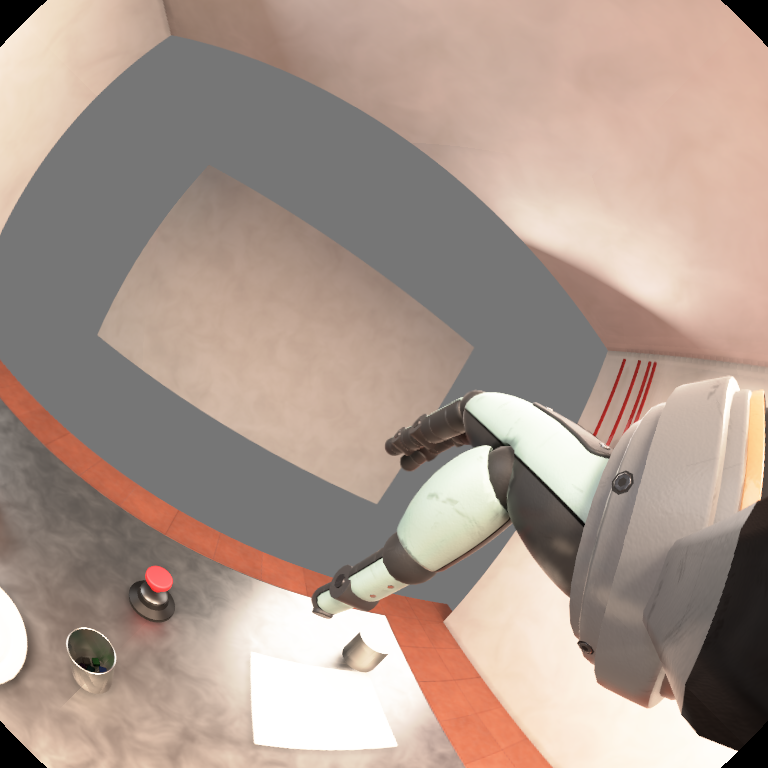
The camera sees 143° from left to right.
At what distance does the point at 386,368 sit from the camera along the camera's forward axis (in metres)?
4.318

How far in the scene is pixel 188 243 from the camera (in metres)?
3.255

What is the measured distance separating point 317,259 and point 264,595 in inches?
155.75

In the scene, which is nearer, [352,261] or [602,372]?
[602,372]

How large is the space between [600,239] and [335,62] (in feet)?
6.151

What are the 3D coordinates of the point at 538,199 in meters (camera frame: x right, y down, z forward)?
(0.907, -1.083, 1.424)

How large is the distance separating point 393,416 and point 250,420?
2017 mm

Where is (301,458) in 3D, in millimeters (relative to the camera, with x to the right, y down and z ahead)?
(-1153, 1041, 4115)

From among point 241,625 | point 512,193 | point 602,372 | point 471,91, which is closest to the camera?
point 241,625

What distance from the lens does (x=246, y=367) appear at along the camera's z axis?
12.280 ft

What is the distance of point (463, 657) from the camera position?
169.8cm

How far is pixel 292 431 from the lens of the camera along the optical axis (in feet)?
13.229

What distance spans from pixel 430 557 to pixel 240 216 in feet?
14.796

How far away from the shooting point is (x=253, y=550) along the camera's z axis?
184.6 centimetres

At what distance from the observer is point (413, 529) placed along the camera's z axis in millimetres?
78

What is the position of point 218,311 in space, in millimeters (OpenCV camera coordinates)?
(-2152, -942, 3532)

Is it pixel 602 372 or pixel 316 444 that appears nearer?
pixel 602 372

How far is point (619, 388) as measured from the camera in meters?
2.025

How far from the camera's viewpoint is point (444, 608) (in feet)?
7.875

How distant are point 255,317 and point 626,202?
3941 millimetres

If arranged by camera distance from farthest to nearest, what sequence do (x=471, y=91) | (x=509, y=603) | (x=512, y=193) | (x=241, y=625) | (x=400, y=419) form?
(x=400, y=419)
(x=509, y=603)
(x=512, y=193)
(x=471, y=91)
(x=241, y=625)

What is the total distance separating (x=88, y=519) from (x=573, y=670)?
2.452 m
